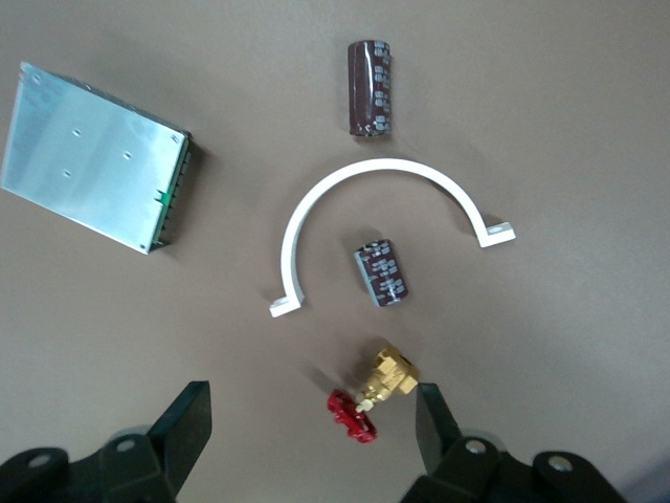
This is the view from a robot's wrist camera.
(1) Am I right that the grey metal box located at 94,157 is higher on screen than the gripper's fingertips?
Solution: yes
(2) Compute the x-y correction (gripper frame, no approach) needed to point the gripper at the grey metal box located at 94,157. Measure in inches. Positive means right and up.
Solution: -6.8, 4.9
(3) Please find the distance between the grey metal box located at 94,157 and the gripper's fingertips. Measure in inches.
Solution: 10.2
